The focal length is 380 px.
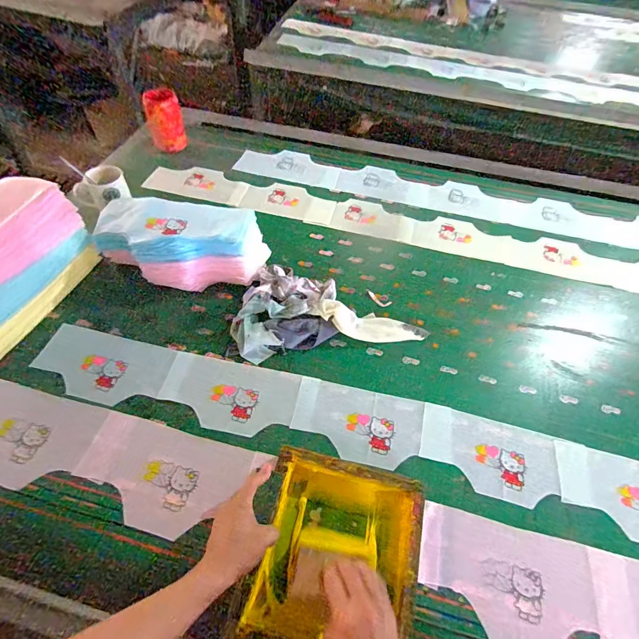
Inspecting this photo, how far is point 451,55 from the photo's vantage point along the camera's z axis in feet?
5.02

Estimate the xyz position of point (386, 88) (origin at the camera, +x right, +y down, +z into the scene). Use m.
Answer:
(0.272, -0.942, 1.533)

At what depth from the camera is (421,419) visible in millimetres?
675

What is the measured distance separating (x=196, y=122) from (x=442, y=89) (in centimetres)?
95.3

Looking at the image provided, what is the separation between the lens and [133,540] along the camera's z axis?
54.9 cm

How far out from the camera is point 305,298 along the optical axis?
775 millimetres

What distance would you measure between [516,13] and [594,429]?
2.05 metres

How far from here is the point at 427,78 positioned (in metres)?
1.48

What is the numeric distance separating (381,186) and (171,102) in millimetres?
634

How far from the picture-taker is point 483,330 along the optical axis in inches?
31.46

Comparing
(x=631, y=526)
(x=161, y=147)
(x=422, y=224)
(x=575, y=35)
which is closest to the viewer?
(x=631, y=526)

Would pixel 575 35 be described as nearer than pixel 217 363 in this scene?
No

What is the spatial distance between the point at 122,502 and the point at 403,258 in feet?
2.43

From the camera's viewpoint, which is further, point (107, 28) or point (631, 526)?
point (107, 28)

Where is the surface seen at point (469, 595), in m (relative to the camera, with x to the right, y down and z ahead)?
(0.213, 0.393, 0.536)

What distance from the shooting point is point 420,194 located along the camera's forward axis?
1.07 m

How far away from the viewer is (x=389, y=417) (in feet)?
2.22

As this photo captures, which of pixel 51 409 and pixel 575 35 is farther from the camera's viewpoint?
pixel 575 35

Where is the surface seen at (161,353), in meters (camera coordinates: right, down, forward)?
(-0.307, 0.065, 0.728)

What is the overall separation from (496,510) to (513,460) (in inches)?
3.61

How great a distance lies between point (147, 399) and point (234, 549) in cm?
32.5

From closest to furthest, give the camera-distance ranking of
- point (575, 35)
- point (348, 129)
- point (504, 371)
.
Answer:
point (504, 371) < point (348, 129) < point (575, 35)

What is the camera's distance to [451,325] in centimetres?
79.8
